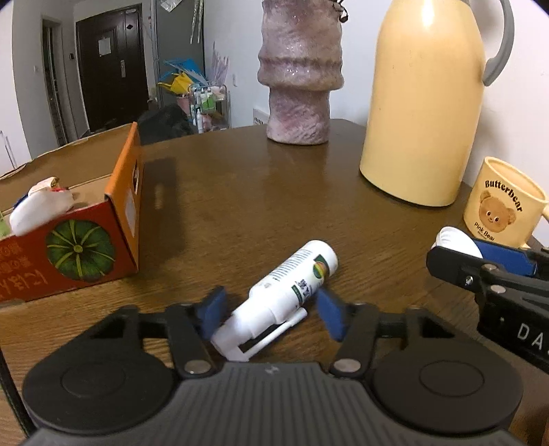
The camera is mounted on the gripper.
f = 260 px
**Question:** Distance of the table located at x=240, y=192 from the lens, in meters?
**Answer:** 0.278 m

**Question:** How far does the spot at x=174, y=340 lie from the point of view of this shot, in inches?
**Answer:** 2.8 in

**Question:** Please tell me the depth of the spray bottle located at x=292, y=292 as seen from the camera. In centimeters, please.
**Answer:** 14.5 cm

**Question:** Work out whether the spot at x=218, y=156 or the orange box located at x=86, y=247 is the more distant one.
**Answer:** The spot at x=218, y=156

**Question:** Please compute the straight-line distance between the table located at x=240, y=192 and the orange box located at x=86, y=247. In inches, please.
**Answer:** 6.8 in

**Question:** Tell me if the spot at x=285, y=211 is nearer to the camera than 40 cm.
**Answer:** Yes

